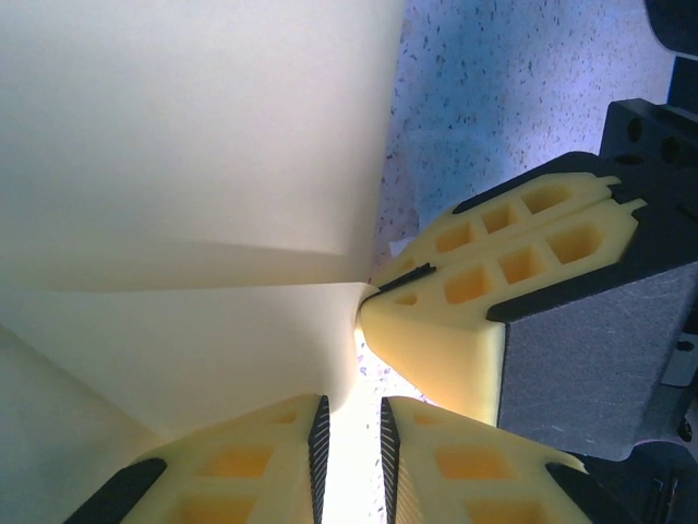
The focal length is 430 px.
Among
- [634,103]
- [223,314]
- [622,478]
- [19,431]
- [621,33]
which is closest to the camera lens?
[19,431]

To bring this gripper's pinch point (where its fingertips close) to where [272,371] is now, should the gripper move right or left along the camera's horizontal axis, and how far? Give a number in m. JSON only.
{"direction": "left", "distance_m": 0.019}

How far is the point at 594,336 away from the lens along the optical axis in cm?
7.9

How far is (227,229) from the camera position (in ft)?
0.274

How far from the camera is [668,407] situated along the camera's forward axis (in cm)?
9.6

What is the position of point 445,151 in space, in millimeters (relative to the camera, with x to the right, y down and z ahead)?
(31, -36, 138)

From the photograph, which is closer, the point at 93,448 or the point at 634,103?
the point at 93,448

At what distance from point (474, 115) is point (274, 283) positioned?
3.87 inches

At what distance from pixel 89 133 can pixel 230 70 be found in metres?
0.028

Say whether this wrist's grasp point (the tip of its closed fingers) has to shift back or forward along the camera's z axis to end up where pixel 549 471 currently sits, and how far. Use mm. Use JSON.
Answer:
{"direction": "back", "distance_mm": 33}

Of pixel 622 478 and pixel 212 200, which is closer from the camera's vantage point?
pixel 212 200

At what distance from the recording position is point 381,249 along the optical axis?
0.122m

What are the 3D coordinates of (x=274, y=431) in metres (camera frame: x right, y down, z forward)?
(-0.013, 0.029, 0.072)

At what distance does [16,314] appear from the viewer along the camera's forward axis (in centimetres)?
6.0

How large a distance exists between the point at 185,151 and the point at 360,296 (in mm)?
58

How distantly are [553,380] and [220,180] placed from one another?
0.077m

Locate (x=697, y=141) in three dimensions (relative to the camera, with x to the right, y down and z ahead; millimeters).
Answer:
(80, -28, 96)

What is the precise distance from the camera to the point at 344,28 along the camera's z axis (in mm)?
96

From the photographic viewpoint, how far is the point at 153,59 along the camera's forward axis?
2.65 inches

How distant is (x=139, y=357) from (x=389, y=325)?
5.4 cm

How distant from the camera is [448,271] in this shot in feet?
0.328

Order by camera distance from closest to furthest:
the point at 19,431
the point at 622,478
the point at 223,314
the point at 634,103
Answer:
the point at 19,431, the point at 223,314, the point at 634,103, the point at 622,478

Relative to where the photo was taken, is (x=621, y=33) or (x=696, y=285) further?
(x=621, y=33)

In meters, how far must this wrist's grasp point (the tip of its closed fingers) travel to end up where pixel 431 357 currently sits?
0.022

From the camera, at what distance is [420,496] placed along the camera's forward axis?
55 mm

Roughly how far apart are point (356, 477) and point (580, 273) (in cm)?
9.7

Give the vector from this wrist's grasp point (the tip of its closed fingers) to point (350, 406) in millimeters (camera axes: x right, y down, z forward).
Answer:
(-1, 9, 33)
